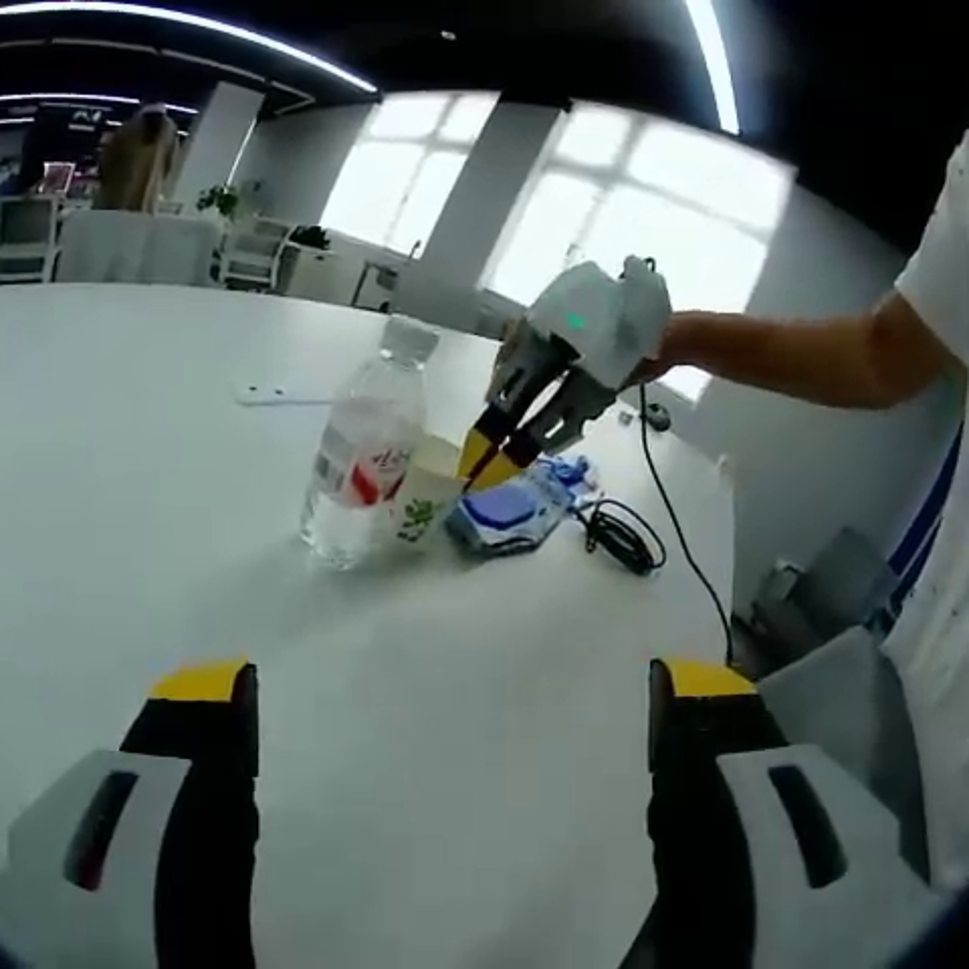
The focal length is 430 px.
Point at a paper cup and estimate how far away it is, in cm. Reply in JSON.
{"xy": [431, 489], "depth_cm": 31.0}
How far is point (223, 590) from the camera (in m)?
0.23
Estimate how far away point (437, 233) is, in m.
3.06
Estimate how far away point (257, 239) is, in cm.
261.8
